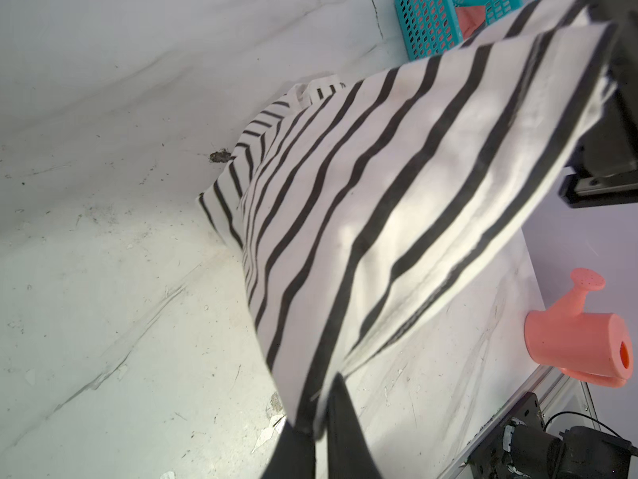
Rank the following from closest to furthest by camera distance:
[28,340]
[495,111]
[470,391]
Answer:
1. [495,111]
2. [28,340]
3. [470,391]

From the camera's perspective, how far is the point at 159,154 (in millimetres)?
264

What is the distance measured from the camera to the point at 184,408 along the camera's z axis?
0.795 feet

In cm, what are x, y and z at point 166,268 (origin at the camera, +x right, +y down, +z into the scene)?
(-14.0, 2.5, 25.3)

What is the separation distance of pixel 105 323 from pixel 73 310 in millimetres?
24

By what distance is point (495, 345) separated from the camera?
461 mm

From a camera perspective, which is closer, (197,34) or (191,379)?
(191,379)

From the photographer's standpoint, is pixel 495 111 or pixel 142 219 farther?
pixel 142 219

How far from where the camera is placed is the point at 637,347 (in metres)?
0.495

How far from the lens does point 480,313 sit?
17.95 inches

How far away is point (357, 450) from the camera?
0.207ft

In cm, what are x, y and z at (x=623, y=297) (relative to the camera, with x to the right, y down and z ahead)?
(57.8, 10.4, 49.3)

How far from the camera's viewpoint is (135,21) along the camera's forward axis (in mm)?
273

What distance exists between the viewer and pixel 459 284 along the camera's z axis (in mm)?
89

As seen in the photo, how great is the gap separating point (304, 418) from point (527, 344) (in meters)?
0.608

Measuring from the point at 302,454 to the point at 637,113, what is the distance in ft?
0.625

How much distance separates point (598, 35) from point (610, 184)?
0.401 ft

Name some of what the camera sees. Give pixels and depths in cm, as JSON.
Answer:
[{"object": "pink watering can", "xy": [578, 335], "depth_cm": 43.9}]
